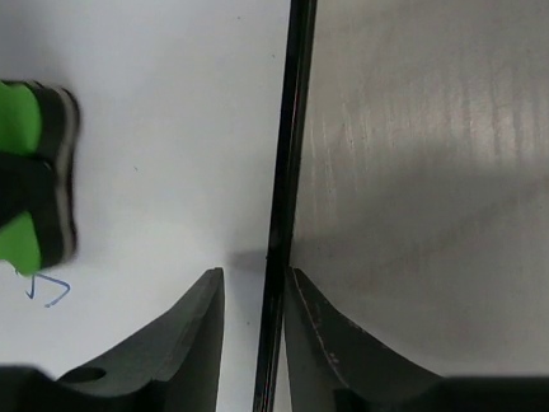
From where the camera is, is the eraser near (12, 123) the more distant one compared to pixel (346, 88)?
Yes.

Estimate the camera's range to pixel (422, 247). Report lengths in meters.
Estimated at 0.131 m.

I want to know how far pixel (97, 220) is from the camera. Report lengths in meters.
Approximately 0.187 m.

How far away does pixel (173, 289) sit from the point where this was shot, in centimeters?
About 17.3 cm.

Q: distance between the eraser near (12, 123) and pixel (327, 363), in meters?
0.152 m or so.

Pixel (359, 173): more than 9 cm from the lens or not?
Yes.

